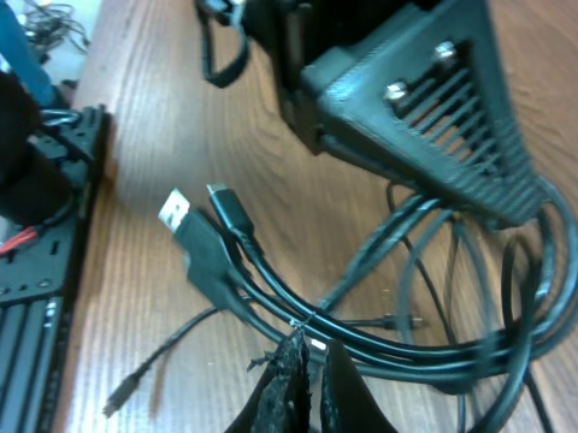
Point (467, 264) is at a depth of 321 mm.
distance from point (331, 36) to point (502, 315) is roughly 269 mm
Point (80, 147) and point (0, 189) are 116 mm apart.
